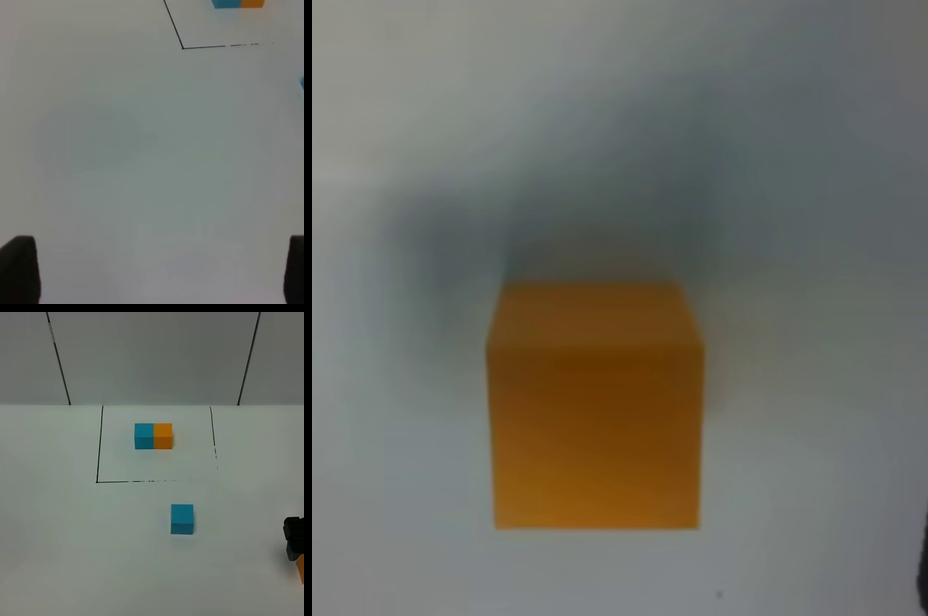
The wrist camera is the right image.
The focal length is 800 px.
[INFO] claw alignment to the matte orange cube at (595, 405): Right 0.004 metres, up 0.004 metres
